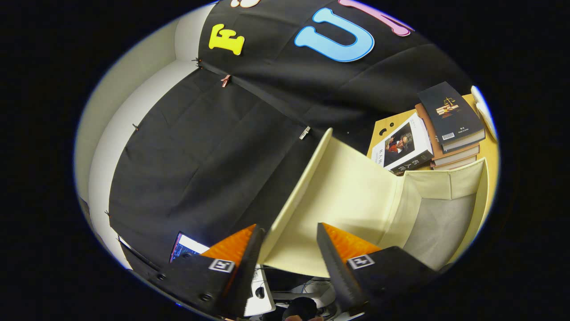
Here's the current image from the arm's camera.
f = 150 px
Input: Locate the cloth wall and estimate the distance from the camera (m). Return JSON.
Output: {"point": [200, 146], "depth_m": 0.761}
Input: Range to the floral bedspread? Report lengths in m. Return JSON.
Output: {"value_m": null}
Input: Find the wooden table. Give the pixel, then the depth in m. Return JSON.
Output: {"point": [383, 126], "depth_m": 0.628}
